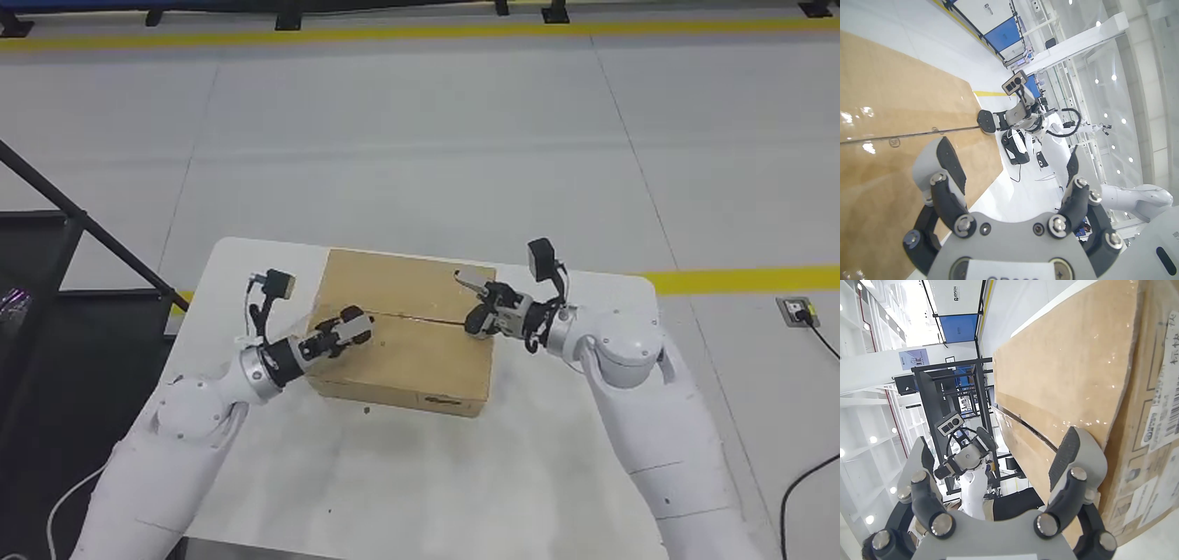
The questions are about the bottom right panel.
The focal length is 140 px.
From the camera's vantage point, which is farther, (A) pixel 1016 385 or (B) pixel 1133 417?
(A) pixel 1016 385

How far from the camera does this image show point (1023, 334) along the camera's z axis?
162 mm

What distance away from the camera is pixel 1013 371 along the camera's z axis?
214 mm

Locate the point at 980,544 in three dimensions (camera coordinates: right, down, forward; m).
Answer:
(-0.012, 0.052, 0.055)

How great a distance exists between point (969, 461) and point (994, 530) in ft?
0.882

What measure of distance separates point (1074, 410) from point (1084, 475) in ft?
0.156

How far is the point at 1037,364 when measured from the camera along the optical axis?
0.474ft

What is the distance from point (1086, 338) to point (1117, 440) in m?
0.061

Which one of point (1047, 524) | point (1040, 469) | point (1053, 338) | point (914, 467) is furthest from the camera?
point (1040, 469)

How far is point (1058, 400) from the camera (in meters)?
0.121

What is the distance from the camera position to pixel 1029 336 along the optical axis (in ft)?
0.491

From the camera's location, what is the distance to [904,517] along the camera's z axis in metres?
0.062

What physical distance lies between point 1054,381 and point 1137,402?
64 mm

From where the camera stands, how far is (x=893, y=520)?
0.060m

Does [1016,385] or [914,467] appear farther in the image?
[1016,385]

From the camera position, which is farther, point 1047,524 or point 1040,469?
point 1040,469

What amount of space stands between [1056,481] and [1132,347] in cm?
7.4

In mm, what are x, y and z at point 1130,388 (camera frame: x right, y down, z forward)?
(56, -14, 66)

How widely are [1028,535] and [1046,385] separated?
11.3cm

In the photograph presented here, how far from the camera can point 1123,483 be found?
0.283ft

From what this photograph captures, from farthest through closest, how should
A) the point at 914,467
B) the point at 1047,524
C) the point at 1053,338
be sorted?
the point at 1053,338
the point at 914,467
the point at 1047,524

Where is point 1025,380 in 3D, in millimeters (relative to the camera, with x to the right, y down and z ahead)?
(18, -46, 174)

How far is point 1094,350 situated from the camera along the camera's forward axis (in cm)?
7.9
